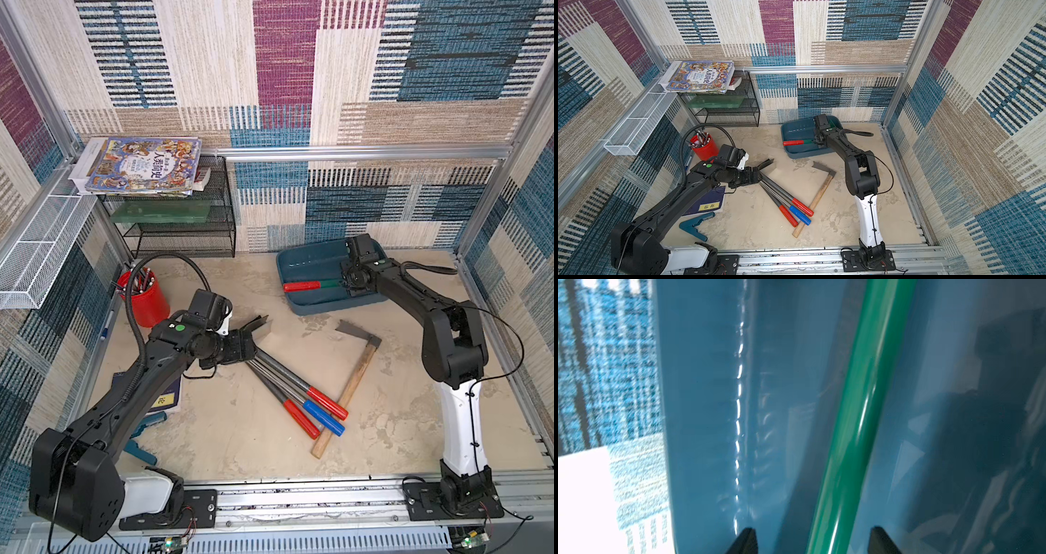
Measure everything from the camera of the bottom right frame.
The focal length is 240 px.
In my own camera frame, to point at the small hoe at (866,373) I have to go up.
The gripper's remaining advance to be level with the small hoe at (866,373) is 4.1 cm.
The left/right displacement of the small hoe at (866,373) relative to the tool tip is 2.4 cm to the right.
